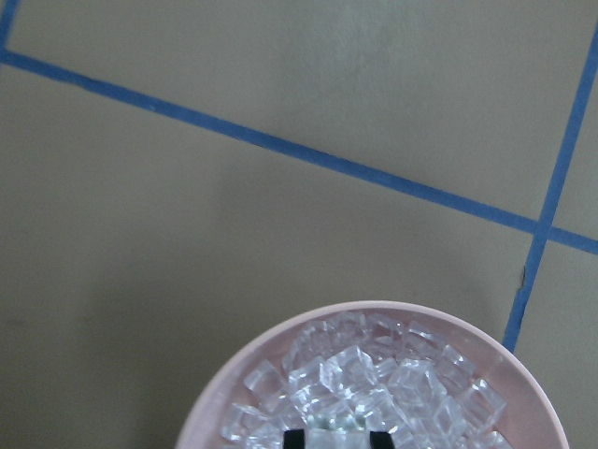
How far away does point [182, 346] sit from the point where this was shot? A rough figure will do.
35 centimeters
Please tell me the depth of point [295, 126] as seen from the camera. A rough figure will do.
36 centimeters
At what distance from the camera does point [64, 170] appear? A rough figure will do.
35 centimeters
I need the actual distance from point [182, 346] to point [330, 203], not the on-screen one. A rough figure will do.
17 centimeters
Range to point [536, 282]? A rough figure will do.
36 centimeters
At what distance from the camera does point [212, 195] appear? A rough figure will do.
35 centimeters
